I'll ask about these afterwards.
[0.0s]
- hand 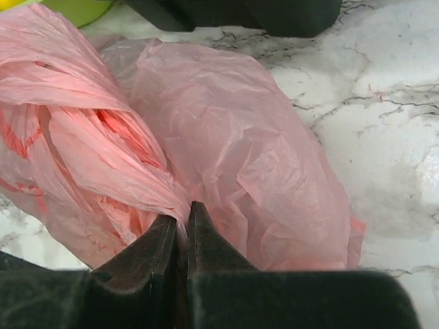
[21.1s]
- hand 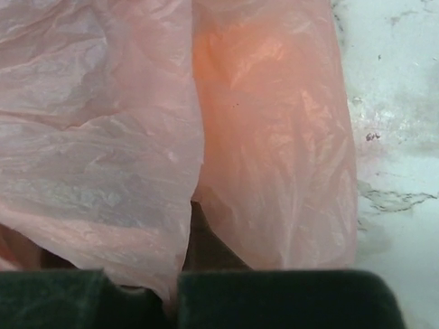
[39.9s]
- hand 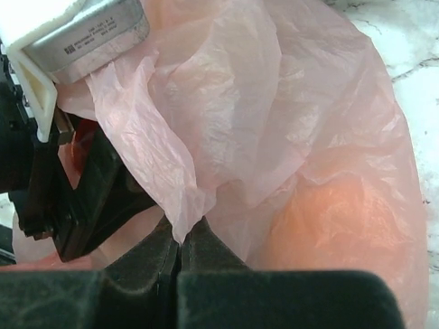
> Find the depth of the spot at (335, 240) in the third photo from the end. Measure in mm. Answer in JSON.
{"estimate_mm": 142}
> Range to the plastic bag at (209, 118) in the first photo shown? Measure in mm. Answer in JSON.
{"estimate_mm": 157}
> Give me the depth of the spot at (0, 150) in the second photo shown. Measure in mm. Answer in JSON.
{"estimate_mm": 146}
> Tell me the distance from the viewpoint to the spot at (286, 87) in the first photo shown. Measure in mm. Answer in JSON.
{"estimate_mm": 290}
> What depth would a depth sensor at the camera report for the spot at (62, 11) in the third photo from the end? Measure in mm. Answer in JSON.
{"estimate_mm": 337}
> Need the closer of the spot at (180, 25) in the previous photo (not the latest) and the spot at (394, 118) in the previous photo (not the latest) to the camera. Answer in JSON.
{"estimate": "spot at (180, 25) in the previous photo (not the latest)"}
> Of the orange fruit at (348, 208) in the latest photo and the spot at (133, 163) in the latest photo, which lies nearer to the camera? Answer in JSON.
{"estimate": "spot at (133, 163) in the latest photo"}
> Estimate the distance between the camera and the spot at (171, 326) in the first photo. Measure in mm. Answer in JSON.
{"estimate_mm": 88}
